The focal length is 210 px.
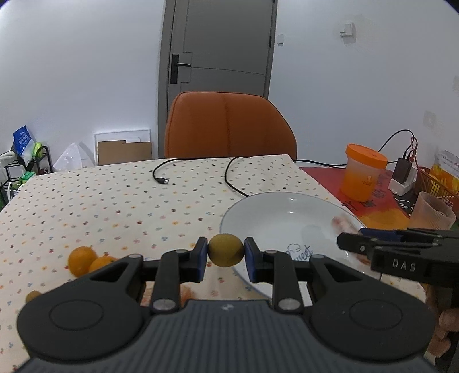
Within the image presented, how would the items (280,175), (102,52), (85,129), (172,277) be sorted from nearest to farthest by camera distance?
(172,277) → (280,175) → (102,52) → (85,129)

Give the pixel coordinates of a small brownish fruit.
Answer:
[33, 295]

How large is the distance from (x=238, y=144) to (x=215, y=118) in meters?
0.123

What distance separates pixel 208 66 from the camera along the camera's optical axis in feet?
4.703

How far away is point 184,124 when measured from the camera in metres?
0.572

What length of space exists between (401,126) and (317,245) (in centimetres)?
75.7

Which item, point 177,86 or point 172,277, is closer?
point 172,277

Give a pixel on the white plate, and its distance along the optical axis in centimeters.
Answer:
(275,212), 30.8 centimeters

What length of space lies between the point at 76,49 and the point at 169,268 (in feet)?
6.064

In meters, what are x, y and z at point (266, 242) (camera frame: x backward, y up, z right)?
(-0.270, -0.066, 0.050)

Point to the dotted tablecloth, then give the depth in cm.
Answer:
(101, 200), 32.2 cm

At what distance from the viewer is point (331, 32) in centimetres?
84.7

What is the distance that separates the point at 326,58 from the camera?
95.4cm

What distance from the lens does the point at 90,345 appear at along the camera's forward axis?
35 millimetres

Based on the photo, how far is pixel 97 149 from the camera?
143.9 cm

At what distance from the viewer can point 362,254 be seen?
155mm

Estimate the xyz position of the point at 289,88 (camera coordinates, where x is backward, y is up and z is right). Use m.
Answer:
(-1.372, 0.746, 0.446)

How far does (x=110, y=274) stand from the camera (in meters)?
0.079

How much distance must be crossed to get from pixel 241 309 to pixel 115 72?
68.13 inches

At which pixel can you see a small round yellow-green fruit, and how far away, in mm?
[226, 250], 142 mm

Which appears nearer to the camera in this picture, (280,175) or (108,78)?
(280,175)
